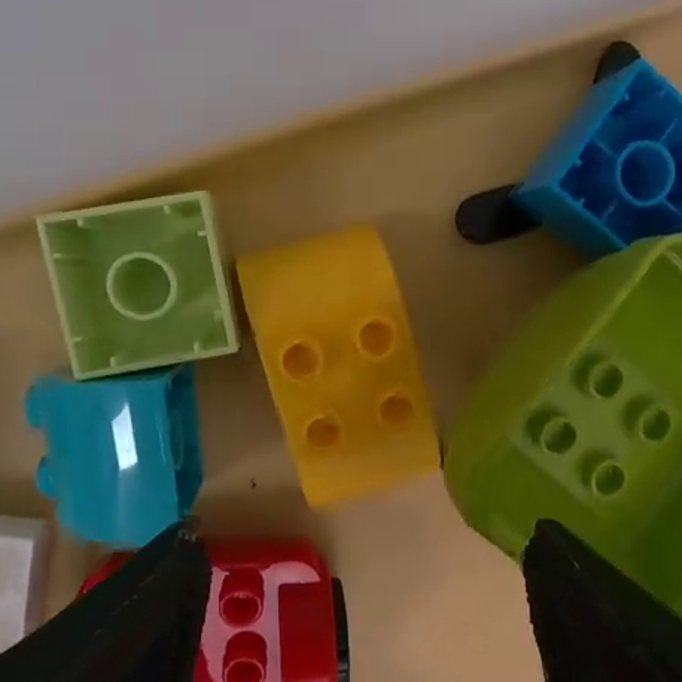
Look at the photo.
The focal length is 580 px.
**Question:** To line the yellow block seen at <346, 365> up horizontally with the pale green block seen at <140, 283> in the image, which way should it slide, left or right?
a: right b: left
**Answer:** b: left

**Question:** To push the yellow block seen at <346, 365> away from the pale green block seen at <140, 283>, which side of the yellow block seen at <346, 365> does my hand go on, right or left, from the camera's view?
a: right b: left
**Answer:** b: left

